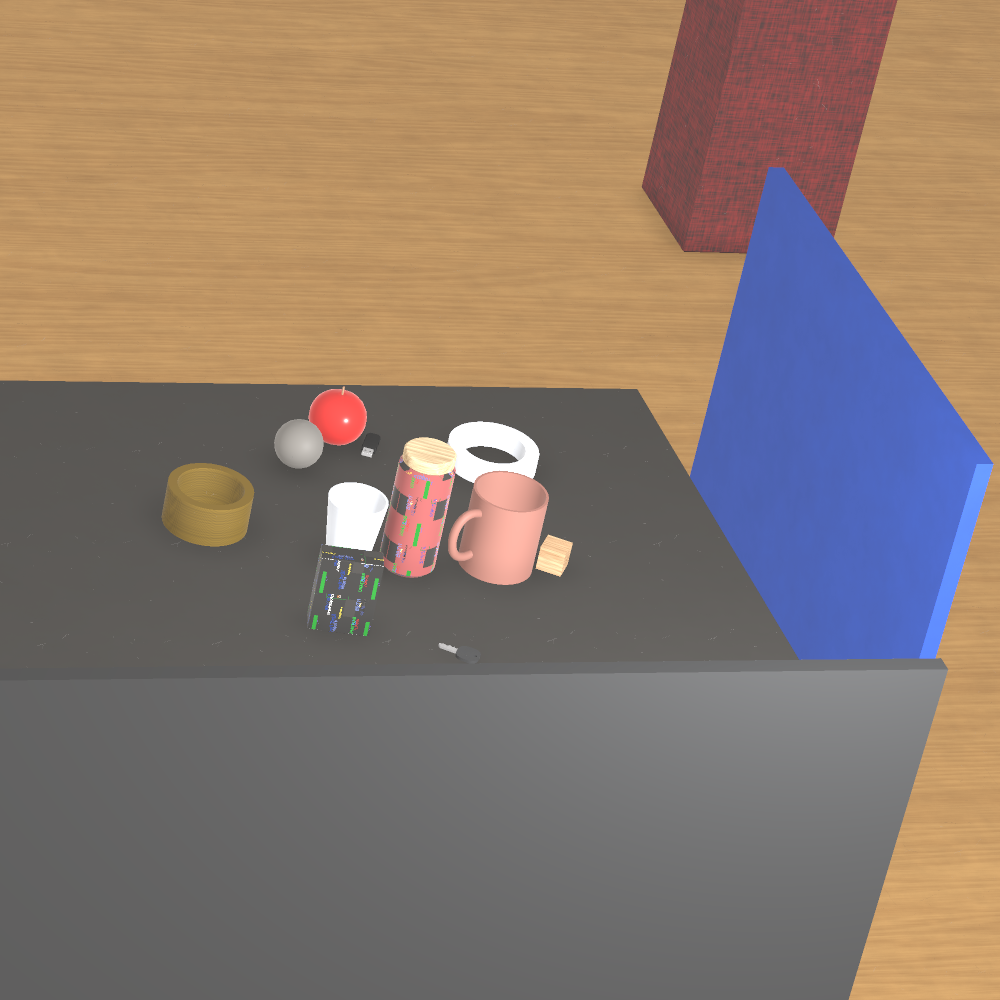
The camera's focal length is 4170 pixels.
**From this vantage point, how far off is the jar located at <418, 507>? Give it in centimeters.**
460 cm

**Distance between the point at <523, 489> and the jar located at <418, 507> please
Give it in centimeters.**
16 cm

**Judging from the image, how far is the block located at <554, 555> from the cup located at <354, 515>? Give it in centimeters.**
25 cm

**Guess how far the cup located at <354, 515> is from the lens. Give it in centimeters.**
460 cm

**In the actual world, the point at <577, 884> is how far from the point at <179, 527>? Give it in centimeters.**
63 cm

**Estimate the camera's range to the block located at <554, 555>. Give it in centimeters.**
471 cm

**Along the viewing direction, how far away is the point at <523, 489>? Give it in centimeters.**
471 cm

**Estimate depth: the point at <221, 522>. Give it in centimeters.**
462 cm

